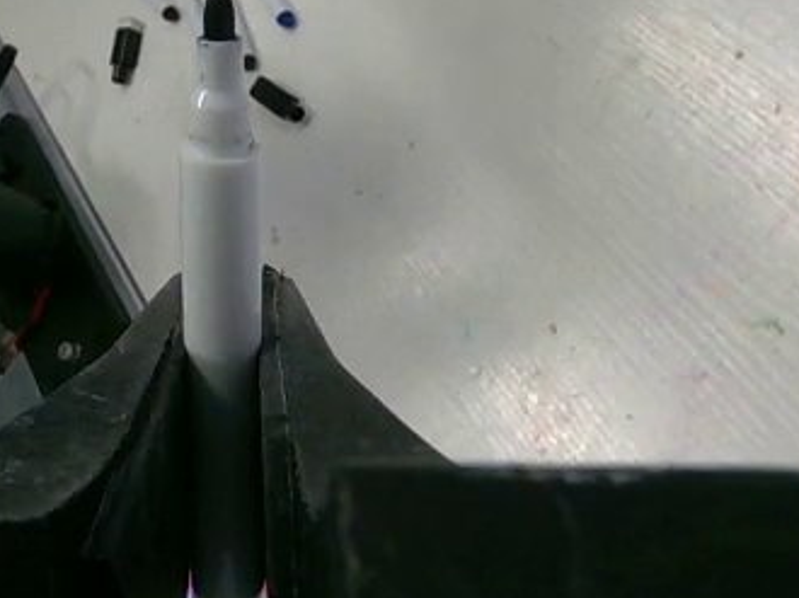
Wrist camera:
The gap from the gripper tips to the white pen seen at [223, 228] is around 4 centimetres.
